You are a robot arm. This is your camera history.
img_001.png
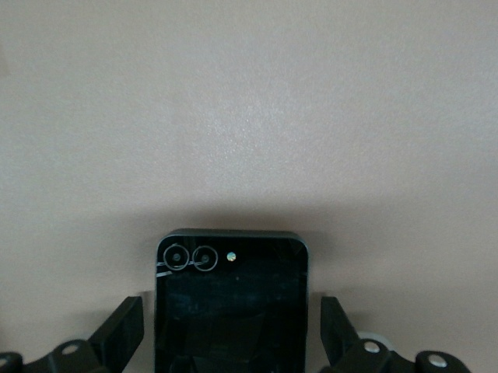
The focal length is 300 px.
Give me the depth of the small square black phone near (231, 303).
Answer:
13.5 centimetres.
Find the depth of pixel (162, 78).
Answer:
15.0 centimetres.
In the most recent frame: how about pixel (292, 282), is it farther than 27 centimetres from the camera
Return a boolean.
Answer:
False
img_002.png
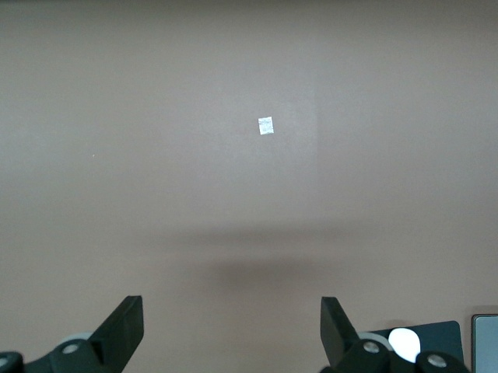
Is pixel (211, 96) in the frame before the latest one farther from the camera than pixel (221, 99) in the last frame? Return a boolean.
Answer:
False
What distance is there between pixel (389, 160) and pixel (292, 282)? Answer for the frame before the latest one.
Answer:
7.9 centimetres.
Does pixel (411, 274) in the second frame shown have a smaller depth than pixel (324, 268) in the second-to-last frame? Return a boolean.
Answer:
False
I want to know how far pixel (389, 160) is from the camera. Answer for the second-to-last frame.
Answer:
15.4 centimetres.
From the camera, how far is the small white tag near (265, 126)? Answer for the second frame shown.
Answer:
54.1 centimetres.
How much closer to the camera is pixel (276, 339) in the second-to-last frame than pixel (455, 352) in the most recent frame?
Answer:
41.6 centimetres.
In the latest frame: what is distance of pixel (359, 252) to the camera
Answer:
55.5 centimetres.
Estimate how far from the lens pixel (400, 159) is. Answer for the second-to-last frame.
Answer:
15.4 centimetres.
